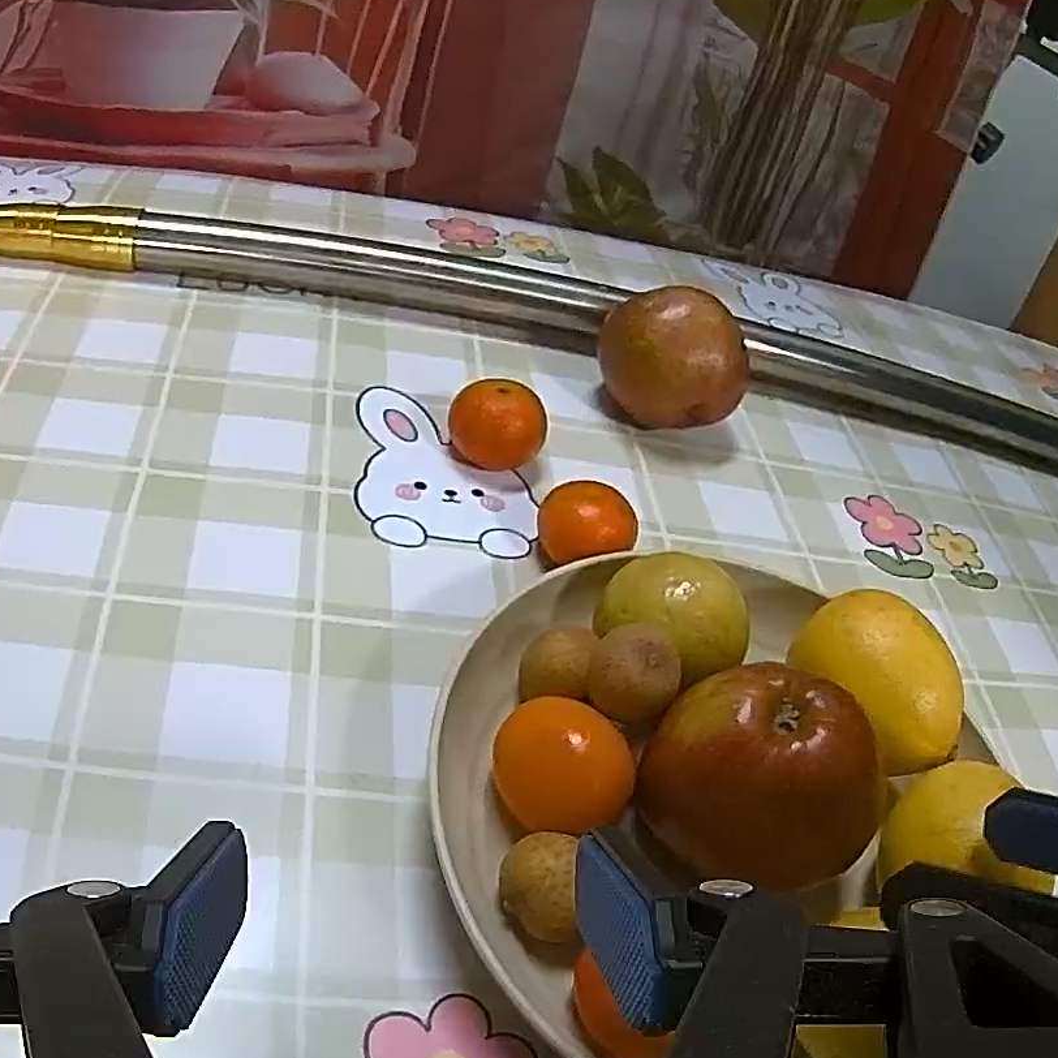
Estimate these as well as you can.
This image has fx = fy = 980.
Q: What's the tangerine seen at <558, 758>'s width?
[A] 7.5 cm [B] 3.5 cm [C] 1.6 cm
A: B
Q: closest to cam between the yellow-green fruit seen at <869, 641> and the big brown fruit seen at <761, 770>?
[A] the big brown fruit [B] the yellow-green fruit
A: A
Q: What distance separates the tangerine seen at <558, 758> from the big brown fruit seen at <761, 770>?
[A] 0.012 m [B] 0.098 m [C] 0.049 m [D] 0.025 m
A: C
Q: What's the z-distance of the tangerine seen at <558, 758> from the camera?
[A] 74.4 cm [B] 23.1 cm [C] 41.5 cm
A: B
